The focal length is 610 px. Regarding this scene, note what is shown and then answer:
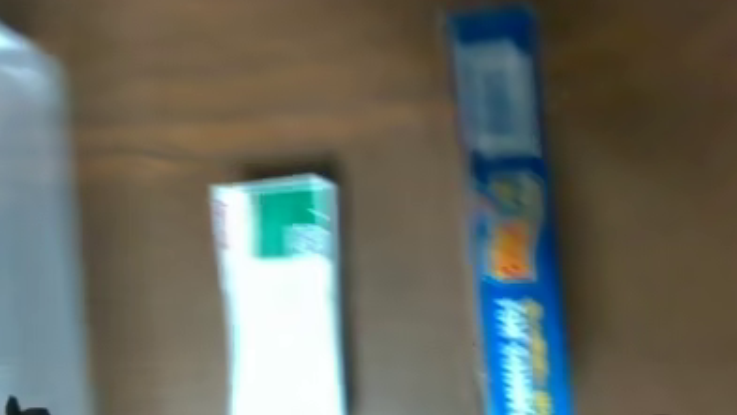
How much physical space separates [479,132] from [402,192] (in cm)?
10.4

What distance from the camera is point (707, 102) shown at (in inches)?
11.17

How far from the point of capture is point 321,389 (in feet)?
0.88

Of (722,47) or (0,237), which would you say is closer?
(722,47)

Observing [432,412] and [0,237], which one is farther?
[0,237]

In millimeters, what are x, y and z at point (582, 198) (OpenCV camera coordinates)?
(99, -4, 286)

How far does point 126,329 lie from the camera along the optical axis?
305 millimetres

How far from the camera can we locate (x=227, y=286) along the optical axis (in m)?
0.30

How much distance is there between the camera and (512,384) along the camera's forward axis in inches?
7.25

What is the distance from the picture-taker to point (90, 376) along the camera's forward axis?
0.30 m

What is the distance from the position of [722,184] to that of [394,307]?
15.9cm

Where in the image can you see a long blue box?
(518, 271)

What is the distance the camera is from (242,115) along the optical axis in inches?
12.16

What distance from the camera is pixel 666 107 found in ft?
0.94

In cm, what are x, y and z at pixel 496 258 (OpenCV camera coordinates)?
(3.9, 1.6, 19.0)

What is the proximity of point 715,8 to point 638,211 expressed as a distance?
0.10 m

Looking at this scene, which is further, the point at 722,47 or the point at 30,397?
the point at 30,397

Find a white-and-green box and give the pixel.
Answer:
(284, 308)

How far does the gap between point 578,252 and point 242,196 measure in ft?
0.52
